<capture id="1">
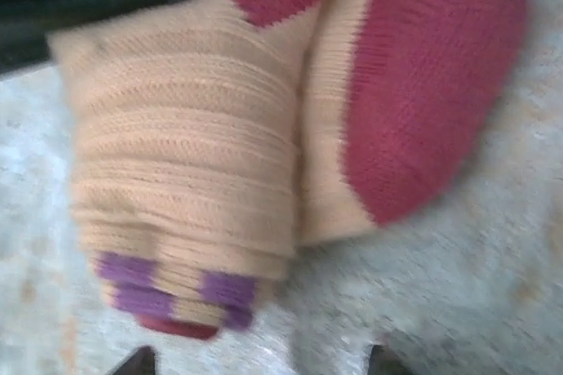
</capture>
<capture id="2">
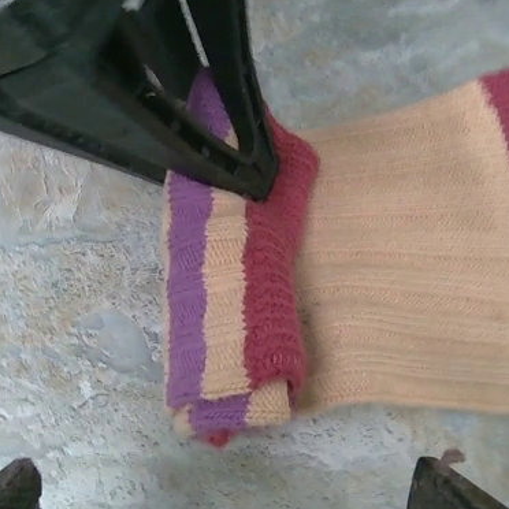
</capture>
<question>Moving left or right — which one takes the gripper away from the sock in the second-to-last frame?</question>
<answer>right</answer>
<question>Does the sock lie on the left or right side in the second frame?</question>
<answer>right</answer>
